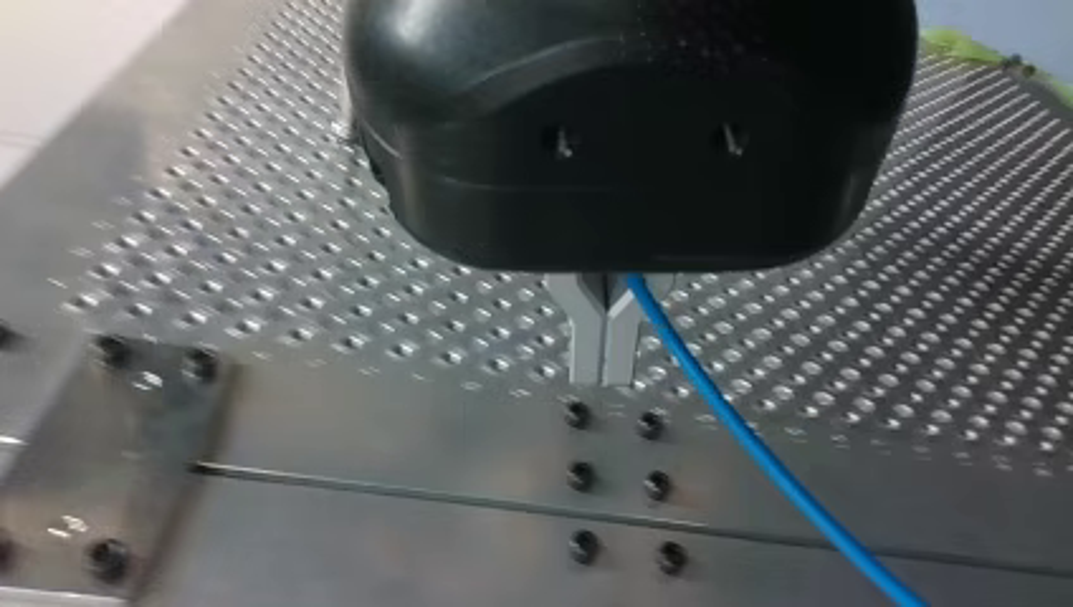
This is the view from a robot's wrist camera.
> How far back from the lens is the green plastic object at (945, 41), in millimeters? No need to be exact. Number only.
870
